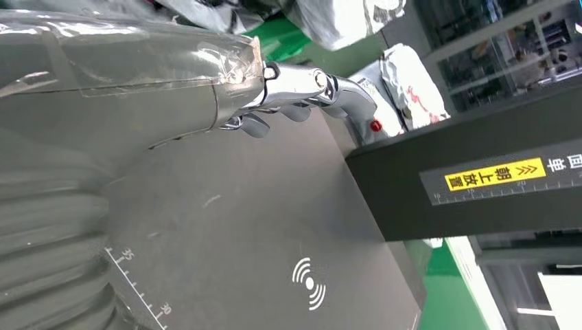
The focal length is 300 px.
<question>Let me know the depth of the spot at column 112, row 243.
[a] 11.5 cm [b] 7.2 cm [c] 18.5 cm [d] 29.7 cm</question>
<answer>c</answer>
